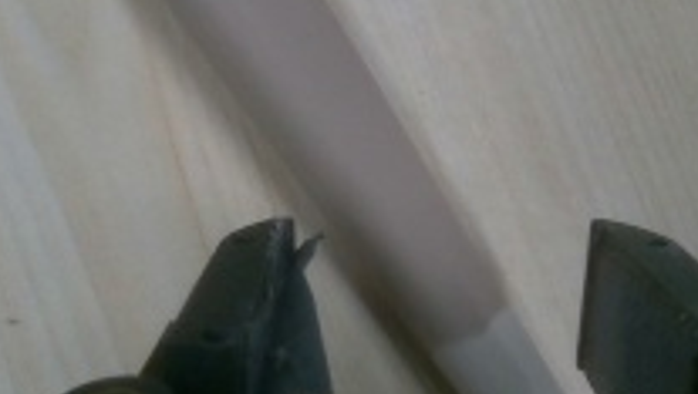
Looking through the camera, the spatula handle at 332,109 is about 127 millimeters away.
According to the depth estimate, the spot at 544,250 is 131 millimeters from the camera.
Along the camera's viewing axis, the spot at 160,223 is 126 millimeters out.
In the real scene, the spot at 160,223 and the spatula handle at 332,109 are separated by 35 millimeters, point to point.
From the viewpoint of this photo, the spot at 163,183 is 127 millimeters away.
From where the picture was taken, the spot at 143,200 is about 127 millimeters away.
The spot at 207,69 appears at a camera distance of 130 millimeters.
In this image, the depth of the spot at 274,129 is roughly 127 millimeters.
